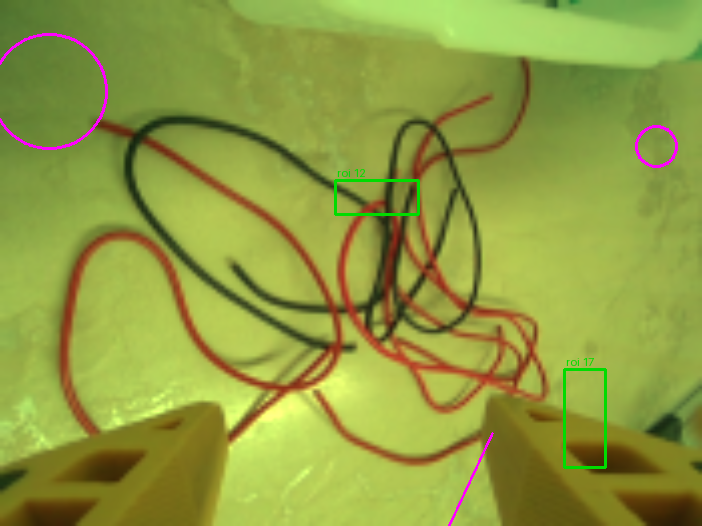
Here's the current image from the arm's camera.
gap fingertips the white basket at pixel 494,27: 12.1 centimeters
